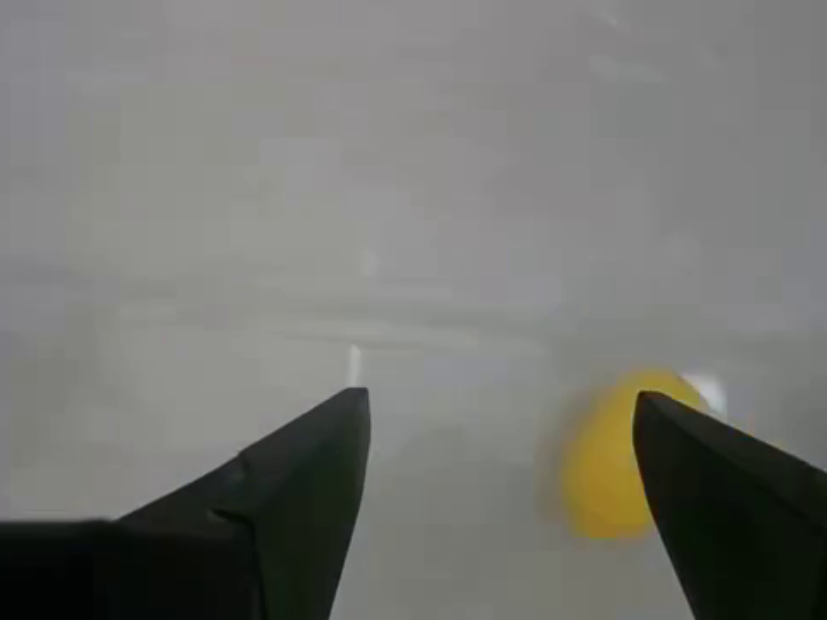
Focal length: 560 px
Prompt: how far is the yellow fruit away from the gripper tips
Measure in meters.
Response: approximately 0.120 meters

